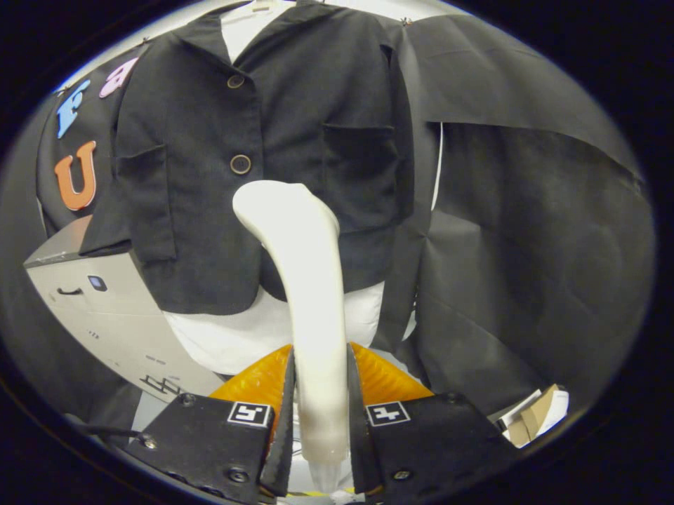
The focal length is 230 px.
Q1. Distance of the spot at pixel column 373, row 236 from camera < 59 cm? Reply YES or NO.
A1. YES

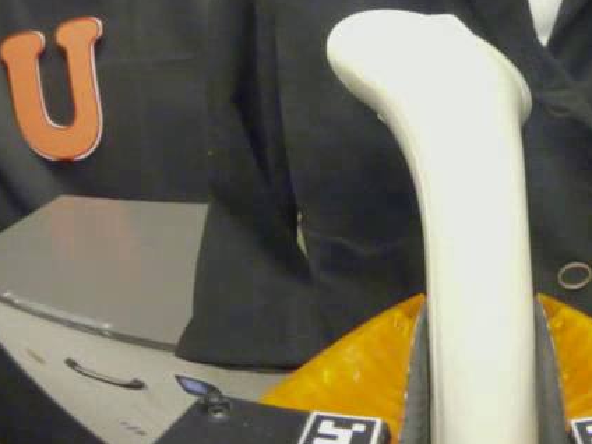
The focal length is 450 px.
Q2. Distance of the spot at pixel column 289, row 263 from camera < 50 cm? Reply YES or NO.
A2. YES

